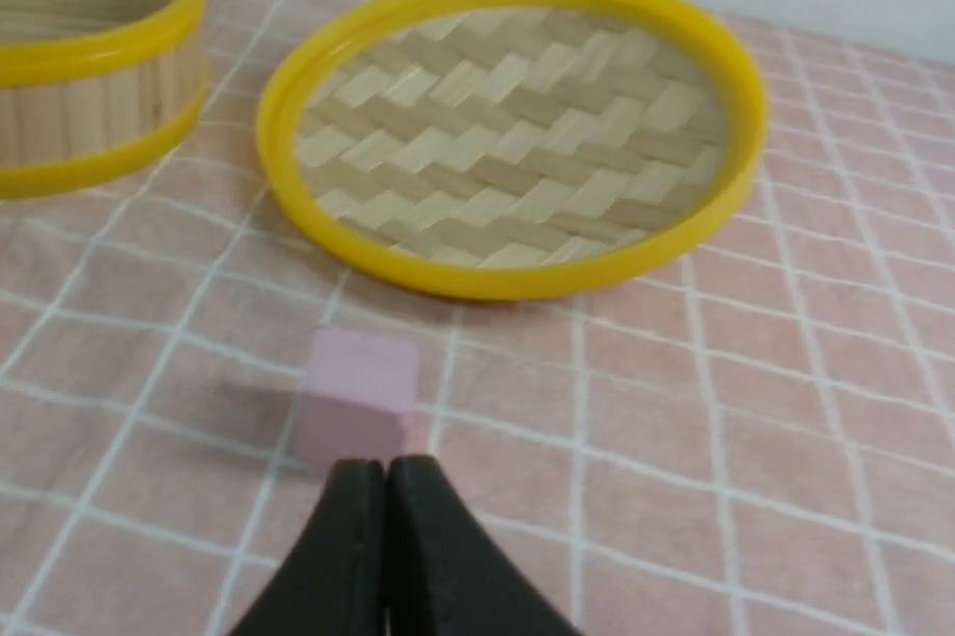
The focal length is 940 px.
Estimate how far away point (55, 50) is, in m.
0.366
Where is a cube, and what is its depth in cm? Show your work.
Location: (353, 414)
Edges: (302, 393), (410, 414)
Apparent size = √((410 − 302)² + (414 − 393)²) = 110 px
True size ≈ 3.3 cm
Distance from the camera = focal length × true size / apparent size = 940 × 3.3 / 110 = 28.2 cm
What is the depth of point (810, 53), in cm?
66.0
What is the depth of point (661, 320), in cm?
39.1
